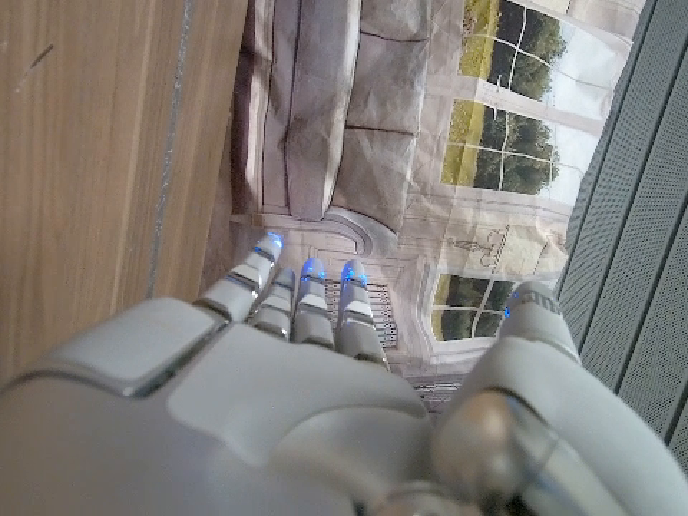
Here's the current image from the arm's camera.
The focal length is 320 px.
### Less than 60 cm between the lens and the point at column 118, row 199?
yes

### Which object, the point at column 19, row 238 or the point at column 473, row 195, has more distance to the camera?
the point at column 473, row 195

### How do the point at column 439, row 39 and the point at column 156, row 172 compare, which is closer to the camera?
the point at column 156, row 172

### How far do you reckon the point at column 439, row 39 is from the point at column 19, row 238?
71.1 cm

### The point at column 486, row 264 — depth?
71.2 cm

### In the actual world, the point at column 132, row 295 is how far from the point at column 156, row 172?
12.8 cm

